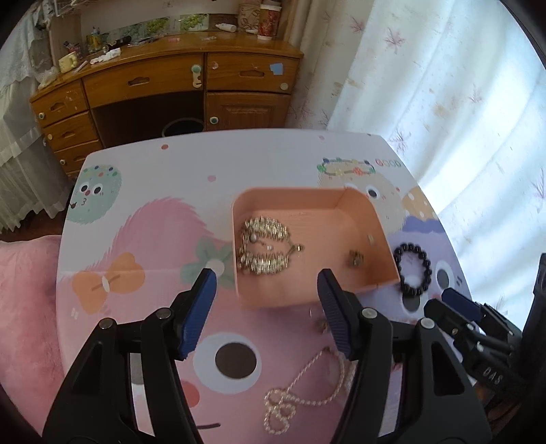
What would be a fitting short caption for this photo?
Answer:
Gripper sorting beaded jewellery
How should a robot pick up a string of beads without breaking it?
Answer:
Grip it gently and lift it slowly, without tugging on the string.
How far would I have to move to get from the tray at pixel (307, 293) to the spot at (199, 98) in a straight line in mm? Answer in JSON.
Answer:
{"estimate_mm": 823}
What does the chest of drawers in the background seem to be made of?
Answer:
It seems to be made of wood.
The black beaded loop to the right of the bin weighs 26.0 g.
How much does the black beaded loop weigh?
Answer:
26.0 g
